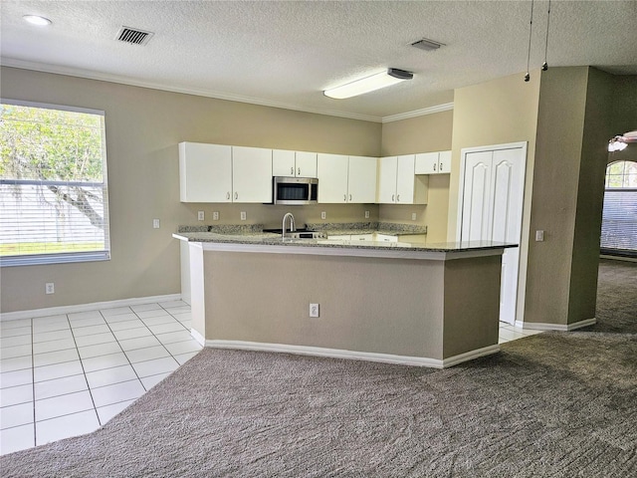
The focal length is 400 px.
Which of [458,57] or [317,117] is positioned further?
[317,117]

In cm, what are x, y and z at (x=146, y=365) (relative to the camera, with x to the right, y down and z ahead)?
(-139, 103, 324)

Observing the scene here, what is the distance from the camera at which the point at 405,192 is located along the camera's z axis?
20.2ft

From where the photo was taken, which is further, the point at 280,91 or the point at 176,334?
the point at 280,91

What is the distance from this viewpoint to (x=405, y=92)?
507 cm

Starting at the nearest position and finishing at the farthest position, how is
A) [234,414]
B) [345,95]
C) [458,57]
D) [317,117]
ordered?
[234,414] → [458,57] → [345,95] → [317,117]

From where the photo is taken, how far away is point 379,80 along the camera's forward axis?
4.41m

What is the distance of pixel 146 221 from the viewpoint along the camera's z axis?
5.01 metres

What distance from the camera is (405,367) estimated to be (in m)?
3.24

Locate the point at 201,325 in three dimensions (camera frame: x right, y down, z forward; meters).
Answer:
(-1.09, 0.80, 3.73)

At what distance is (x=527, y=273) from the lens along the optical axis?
14.3 feet

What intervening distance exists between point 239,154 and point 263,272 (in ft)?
7.53

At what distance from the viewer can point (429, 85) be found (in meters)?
4.75

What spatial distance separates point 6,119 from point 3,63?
0.56 metres

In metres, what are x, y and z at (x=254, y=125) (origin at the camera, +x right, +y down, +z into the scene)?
(-0.91, -1.60, 5.67)

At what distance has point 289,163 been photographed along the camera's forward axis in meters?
5.67

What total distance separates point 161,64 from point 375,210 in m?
4.12

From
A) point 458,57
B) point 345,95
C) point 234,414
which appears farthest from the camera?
point 345,95

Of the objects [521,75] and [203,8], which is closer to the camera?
[203,8]

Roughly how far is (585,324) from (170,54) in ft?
17.1

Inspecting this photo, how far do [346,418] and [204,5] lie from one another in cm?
294

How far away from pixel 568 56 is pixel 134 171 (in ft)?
15.7

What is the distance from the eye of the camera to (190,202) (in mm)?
5141
